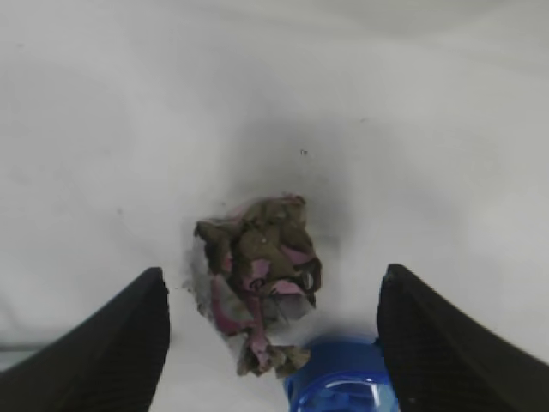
<question>What's the distance to the spot at (176, 125) from the camera position? Tell me briefly.</question>
<answer>Looks like 0.127 meters.</answer>
<question>How far is the spot at (377, 141) to the spot at (20, 26)? Tell me briefly.</question>
<answer>It's about 0.108 meters.</answer>
<question>From where this photo was taken, how far away is the spot at (105, 144)? Tell me briefly.</question>
<answer>Roughly 0.127 meters.</answer>
<question>How far would I have to move to get from the spot at (208, 239) to the spot at (215, 291) in a straight line? Tell me briefly.</question>
<answer>approx 0.016 meters</answer>
<question>how far past the spot at (461, 348) is the spot at (377, 141), depth-wise
Tell me briefly.</question>
<answer>0.057 meters farther.</answer>
